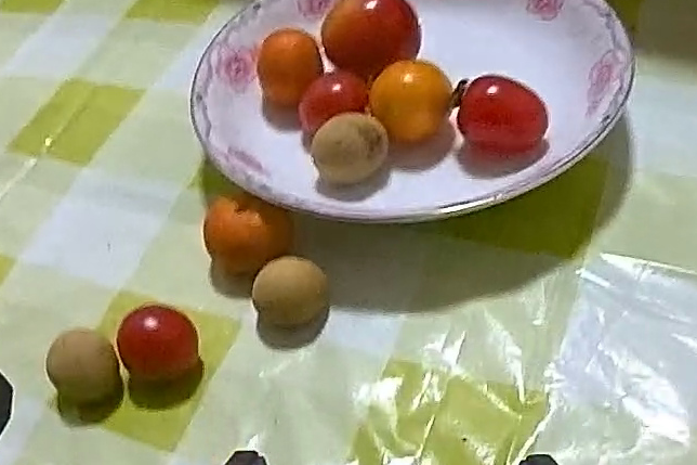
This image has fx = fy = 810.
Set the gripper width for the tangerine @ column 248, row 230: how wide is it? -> 3.4cm
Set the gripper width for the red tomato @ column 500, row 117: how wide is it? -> 3.5cm
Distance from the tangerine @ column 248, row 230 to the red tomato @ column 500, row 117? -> 10.4cm
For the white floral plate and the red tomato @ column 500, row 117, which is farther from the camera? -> The white floral plate
